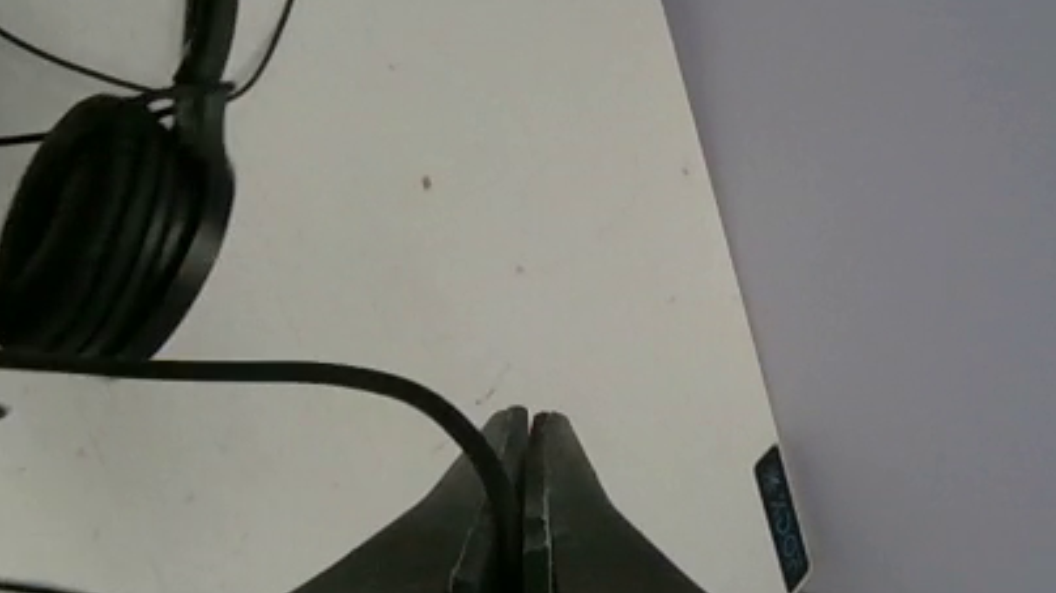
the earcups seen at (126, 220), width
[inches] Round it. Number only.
2
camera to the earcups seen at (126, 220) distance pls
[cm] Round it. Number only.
22
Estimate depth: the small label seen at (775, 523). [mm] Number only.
719
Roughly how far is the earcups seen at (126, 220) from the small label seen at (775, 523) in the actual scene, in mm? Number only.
576
